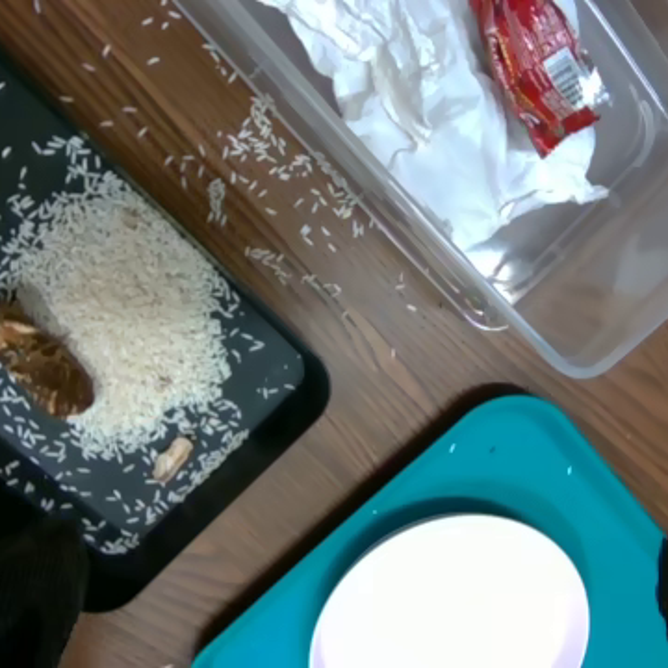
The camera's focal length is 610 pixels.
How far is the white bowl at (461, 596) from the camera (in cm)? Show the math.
Real span ≈ 16.7 cm
Edge pixels: (334, 590), (585, 590)
Span in pixels = 585 - 334 = 251 px
Distance from the camera = focal length * real span / span in pixels = 610 * 16.7 / 251 = 40.6 cm
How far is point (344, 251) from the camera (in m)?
0.341
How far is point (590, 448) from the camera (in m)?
0.383
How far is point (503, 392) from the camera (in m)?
0.378
